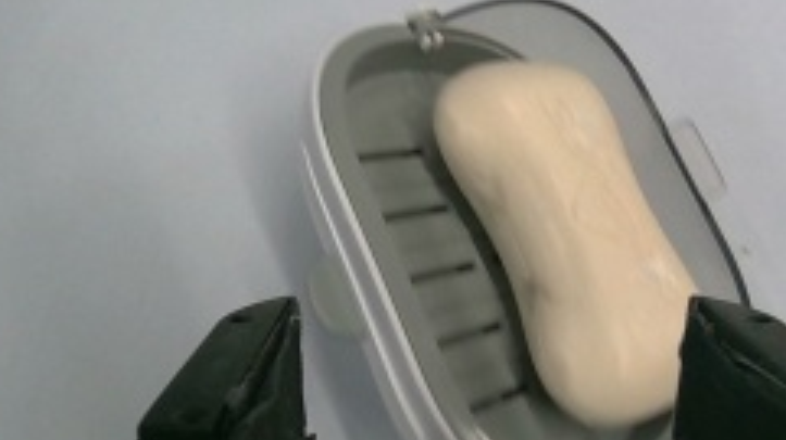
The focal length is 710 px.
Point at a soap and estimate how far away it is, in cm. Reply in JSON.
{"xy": [526, 135], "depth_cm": 16.6}
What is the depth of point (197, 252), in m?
0.209
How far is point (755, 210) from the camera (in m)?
0.231
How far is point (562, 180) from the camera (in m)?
0.165
